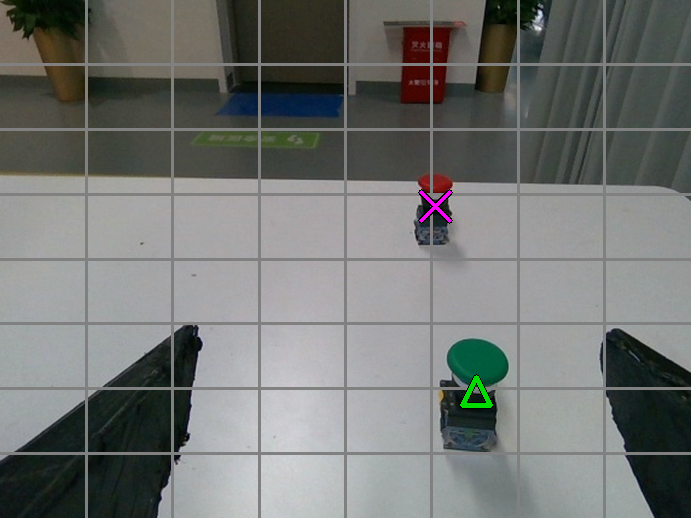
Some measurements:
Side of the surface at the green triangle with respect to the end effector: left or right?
right
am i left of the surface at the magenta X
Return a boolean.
true
